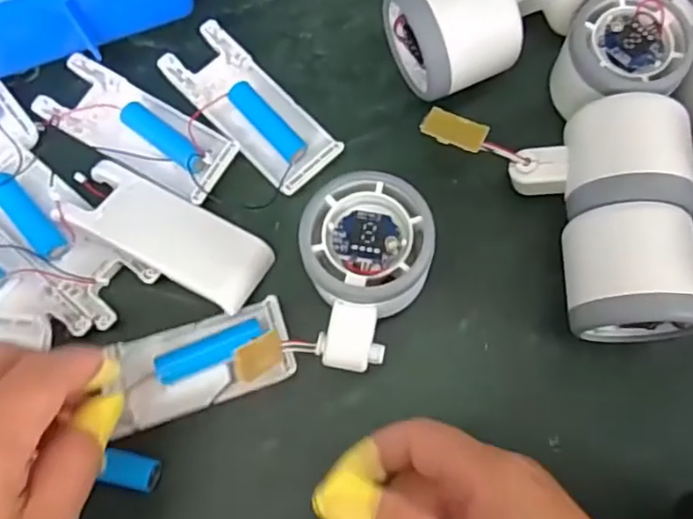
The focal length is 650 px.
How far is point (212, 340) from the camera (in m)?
0.297
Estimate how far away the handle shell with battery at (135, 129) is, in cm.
33.9
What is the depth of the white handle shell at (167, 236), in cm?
32.0
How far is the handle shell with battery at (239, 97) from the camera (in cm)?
34.6
